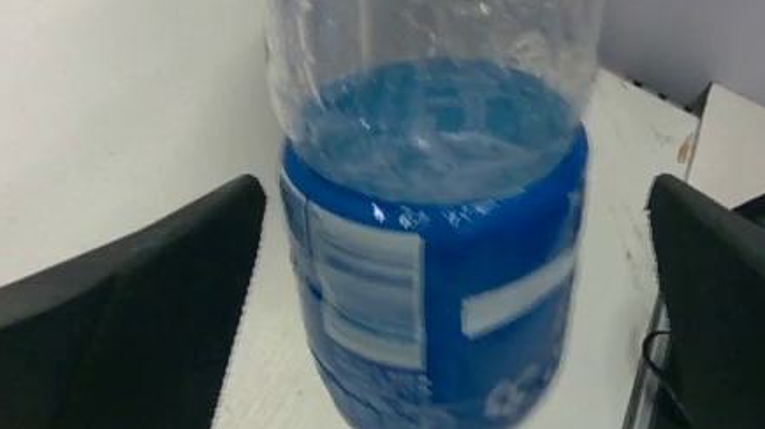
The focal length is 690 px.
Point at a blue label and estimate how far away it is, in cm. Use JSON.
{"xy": [433, 301], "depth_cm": 12.2}
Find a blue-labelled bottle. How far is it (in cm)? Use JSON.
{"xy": [429, 79], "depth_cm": 11.5}
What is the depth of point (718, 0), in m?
0.670
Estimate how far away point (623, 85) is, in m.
0.704
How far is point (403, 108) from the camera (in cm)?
11.5
